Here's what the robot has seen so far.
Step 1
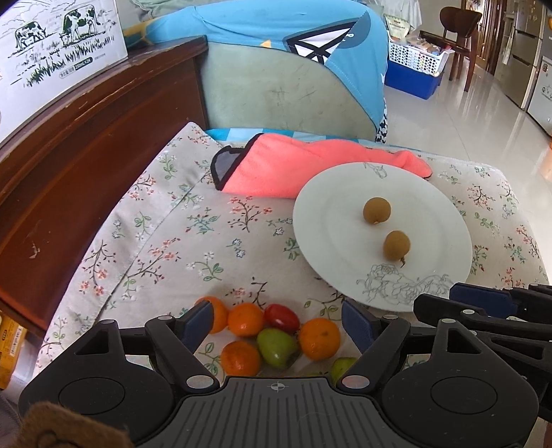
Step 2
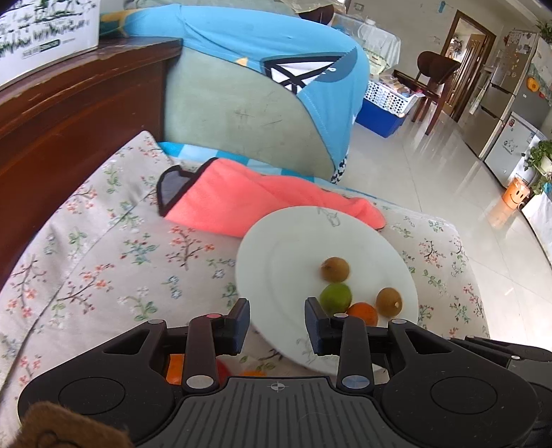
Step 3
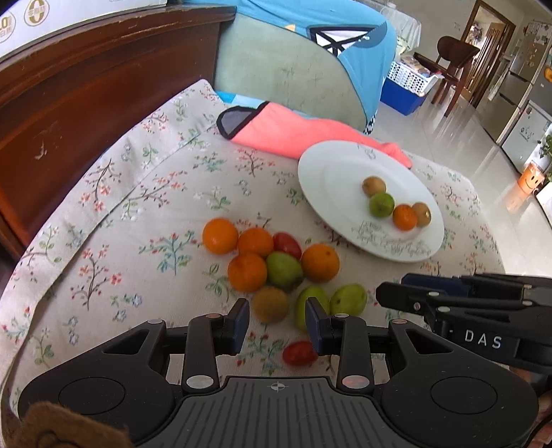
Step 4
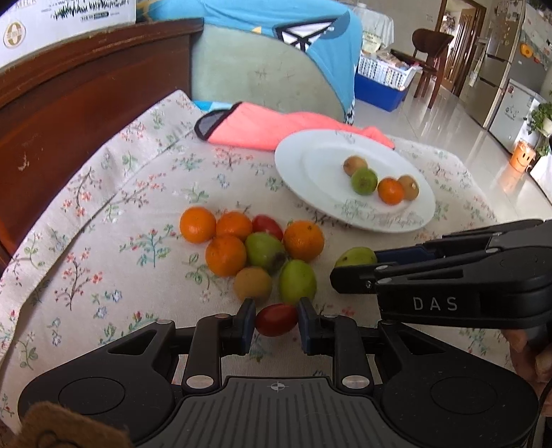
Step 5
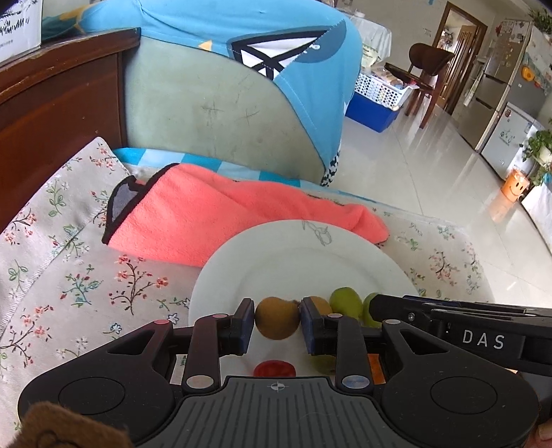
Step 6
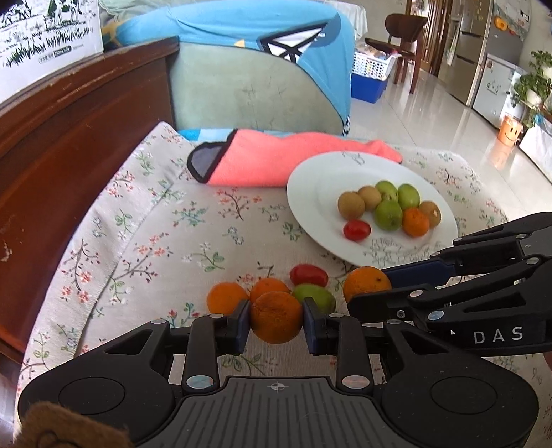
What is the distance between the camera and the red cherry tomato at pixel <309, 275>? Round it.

Roughly 0.21 m.

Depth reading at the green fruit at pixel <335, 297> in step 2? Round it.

Roughly 0.23 m.

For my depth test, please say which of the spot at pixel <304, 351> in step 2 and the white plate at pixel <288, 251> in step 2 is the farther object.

The white plate at pixel <288, 251> in step 2.

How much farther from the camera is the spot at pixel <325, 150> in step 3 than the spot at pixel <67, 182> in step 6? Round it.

0.14 m.

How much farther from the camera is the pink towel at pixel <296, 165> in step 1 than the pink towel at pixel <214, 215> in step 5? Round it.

0.09 m.

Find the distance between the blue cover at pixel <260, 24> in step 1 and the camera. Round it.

Roughly 0.33 m.

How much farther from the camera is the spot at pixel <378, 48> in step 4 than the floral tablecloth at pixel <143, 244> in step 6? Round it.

1.13 m.

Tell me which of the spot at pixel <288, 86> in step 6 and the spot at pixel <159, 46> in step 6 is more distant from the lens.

The spot at pixel <288, 86> in step 6.

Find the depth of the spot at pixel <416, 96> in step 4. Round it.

Roughly 2.24 m.

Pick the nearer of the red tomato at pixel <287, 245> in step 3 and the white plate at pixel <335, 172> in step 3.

The red tomato.

